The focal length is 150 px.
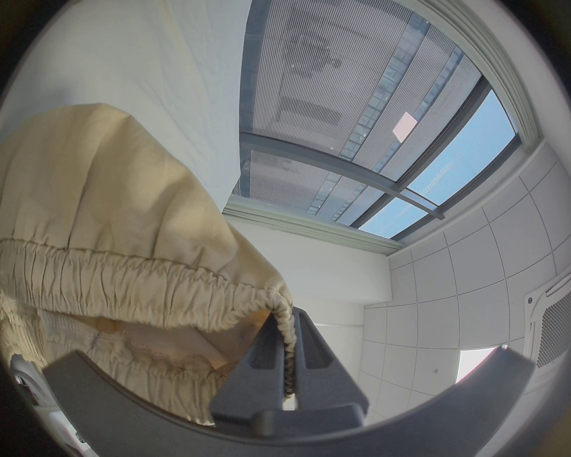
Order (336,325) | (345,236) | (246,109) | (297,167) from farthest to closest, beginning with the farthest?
(336,325) → (345,236) → (297,167) → (246,109)

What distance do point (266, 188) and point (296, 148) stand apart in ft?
1.959

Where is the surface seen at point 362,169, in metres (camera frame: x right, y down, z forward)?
(0.734, -0.566, 1.318)

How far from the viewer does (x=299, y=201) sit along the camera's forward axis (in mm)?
1813

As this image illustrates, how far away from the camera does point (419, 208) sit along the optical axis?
1.422m

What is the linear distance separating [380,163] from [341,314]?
2.353 metres

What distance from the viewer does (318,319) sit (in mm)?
2233

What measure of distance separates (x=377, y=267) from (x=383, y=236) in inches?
21.03

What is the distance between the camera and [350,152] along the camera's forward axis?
124.1cm

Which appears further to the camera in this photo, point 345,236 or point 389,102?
point 345,236

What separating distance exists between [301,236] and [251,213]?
2.530 feet

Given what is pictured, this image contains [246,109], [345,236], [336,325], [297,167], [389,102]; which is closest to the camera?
[389,102]

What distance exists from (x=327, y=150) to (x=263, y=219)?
1.092m

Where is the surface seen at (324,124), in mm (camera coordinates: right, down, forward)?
(321, -831, 1071)

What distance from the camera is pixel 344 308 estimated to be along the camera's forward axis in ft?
7.814

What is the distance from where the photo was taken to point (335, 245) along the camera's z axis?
2204 millimetres

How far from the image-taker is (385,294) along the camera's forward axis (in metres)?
2.038

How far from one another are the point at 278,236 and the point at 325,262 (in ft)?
2.458

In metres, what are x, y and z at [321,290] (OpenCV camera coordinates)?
(0.488, 0.821, 1.934)

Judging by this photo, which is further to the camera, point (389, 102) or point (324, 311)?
point (324, 311)

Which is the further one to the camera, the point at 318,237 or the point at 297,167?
the point at 318,237

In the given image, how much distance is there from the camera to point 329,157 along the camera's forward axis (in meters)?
1.284

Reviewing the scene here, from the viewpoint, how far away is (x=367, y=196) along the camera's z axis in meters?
1.567
